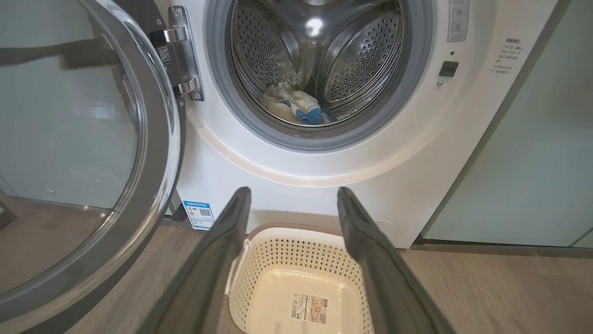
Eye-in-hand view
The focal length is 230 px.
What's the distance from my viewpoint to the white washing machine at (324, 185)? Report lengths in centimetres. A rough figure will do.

~48 cm

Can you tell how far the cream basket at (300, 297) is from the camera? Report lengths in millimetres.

~525 mm

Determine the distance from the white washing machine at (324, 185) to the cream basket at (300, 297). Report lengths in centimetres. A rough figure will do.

~27 cm

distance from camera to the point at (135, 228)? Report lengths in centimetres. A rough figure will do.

~25 cm

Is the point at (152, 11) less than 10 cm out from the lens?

no

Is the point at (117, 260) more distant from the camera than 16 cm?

yes

